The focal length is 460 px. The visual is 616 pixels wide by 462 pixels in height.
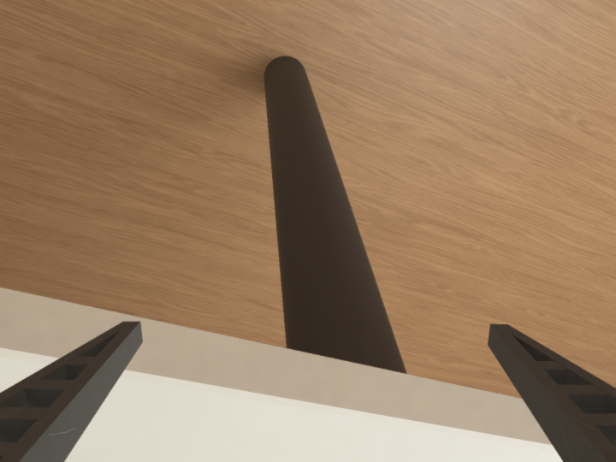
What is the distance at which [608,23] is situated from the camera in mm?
974

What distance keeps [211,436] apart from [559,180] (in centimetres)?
123.9

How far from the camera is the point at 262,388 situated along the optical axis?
0.184m

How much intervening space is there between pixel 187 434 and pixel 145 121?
36.04 inches

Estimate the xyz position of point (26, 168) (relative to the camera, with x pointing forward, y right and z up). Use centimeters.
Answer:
(102.6, -62.5, 14.0)

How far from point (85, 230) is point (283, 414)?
1090mm

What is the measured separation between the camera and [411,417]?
0.205 meters

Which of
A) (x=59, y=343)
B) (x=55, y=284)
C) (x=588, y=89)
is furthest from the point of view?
(x=55, y=284)

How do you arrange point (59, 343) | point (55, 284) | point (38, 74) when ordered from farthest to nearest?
point (55, 284) > point (38, 74) > point (59, 343)

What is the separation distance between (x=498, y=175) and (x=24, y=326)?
3.850ft

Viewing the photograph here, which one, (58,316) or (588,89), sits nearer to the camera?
(58,316)

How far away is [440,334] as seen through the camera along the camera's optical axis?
1.499 metres

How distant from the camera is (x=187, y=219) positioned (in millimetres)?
1146

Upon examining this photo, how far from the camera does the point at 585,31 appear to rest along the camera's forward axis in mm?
978

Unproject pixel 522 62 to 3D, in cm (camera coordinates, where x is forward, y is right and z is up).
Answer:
(100.3, 46.6, 36.7)

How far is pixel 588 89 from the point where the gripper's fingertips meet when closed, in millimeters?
1178

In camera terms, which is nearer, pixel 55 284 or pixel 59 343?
pixel 59 343

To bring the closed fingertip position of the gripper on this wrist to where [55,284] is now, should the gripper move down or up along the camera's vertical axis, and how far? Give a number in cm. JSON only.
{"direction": "down", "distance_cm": 11.2}

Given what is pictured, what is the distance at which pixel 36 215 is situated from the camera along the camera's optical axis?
3.595 ft

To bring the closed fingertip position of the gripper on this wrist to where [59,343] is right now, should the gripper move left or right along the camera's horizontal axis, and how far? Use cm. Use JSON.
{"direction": "left", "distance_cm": 9.0}

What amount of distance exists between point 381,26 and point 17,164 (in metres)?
0.838

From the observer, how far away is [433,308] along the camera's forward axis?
1425 millimetres

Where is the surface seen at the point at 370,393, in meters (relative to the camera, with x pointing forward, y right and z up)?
(0.207, 0.028, -0.073)

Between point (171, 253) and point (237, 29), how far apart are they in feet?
1.918

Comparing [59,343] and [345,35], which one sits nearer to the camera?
[59,343]

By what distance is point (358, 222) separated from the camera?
1.205m

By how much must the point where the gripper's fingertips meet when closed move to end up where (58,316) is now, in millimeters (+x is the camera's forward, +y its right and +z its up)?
(40, -95, -2)
